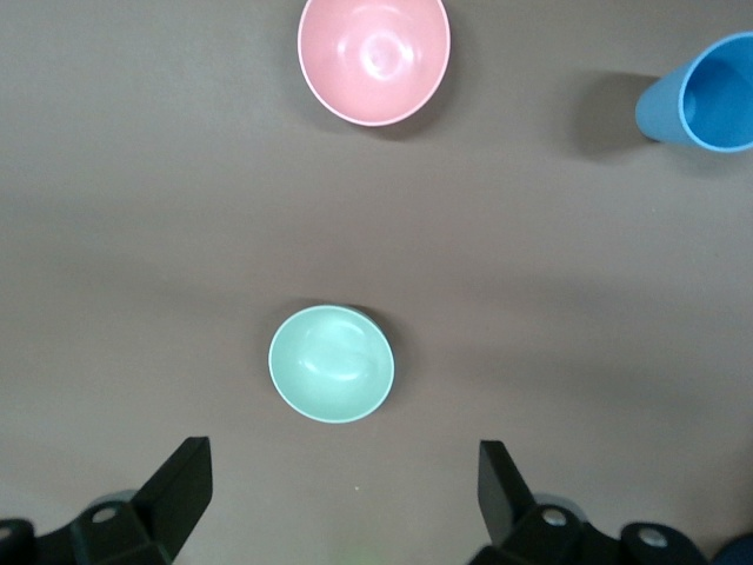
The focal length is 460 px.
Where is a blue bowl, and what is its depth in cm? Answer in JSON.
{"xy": [331, 356], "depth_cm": 53.7}
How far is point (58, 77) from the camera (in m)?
0.484
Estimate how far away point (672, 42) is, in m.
0.423
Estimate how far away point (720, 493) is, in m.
0.540
